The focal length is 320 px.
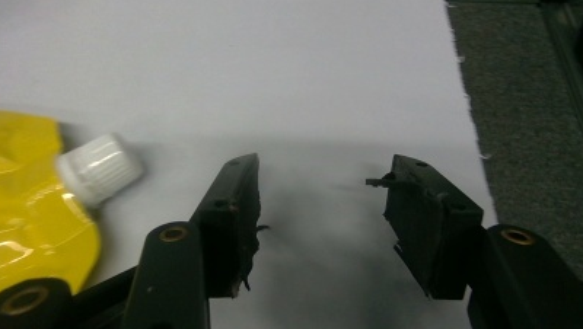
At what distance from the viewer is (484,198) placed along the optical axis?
0.121 m

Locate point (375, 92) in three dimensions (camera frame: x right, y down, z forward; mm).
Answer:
(39, -33, 147)

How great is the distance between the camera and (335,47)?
161 mm

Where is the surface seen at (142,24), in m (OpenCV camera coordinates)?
(-0.083, -0.078, 0.176)

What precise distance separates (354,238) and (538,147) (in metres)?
0.890

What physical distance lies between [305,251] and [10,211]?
102 millimetres

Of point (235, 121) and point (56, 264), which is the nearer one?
point (56, 264)

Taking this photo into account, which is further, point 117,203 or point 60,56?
point 60,56

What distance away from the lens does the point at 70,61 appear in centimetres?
16.4

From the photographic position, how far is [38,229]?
107 mm

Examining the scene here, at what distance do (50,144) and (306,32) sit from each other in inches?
5.02

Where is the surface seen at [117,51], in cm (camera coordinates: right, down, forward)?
(-9.2, -6.0, 16.6)

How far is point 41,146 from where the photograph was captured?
12.3 centimetres

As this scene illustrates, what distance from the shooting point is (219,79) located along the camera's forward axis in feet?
0.505

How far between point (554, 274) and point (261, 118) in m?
0.113

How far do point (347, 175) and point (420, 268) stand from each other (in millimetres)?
55

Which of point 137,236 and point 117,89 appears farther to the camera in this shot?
point 117,89

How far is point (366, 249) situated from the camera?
0.114 meters

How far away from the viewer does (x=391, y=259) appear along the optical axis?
112 mm

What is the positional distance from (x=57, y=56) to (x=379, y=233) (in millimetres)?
184

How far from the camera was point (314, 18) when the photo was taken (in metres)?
0.172
